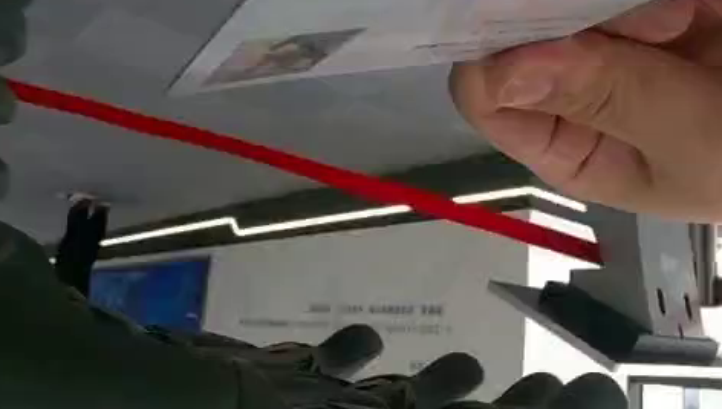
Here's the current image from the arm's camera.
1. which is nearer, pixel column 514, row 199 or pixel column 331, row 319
Pixel column 514, row 199
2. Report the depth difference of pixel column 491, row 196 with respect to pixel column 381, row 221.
Around -2.2 ft
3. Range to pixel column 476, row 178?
Around 11.6 ft
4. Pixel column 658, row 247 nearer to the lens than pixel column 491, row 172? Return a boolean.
True
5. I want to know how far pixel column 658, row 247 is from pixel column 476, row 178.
Around 7.8 ft
